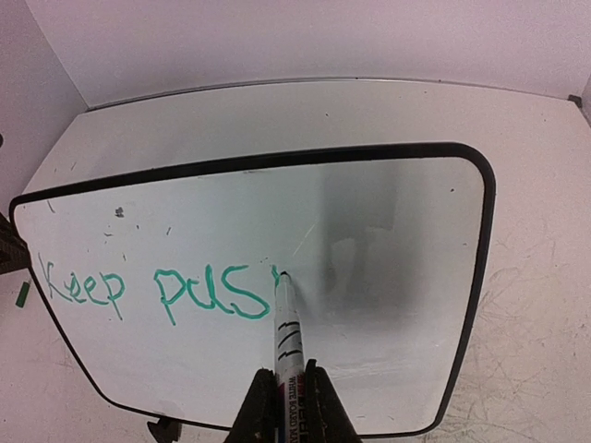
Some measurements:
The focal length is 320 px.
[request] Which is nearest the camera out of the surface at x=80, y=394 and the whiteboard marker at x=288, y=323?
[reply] the whiteboard marker at x=288, y=323
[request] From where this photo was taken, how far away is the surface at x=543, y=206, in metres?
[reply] 0.300 meters
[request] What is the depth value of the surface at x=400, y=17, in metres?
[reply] 0.410 meters
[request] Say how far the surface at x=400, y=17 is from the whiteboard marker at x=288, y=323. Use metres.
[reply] 0.498 meters
